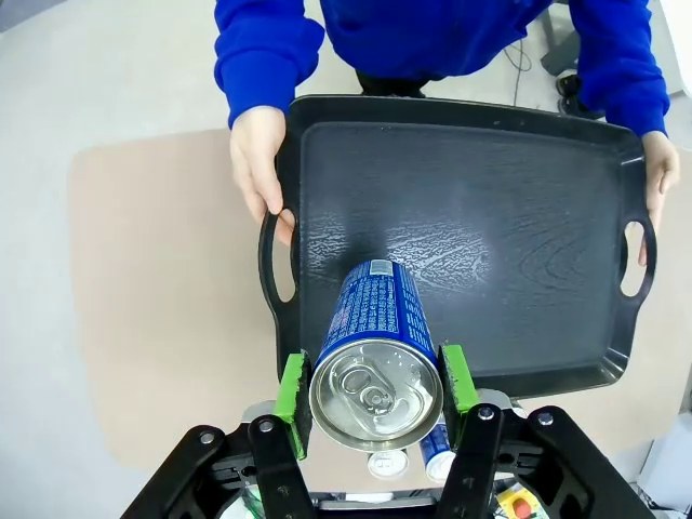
depth order point (42, 58) vs the black tray at (465, 239) - farther = point (42, 58)
farther target (point (258, 431), point (589, 367)) = point (589, 367)
point (198, 355) minus point (577, 124) depth (mm) = 250
point (436, 251) depth (mm) = 363
point (606, 297) range from camera (mm) = 370
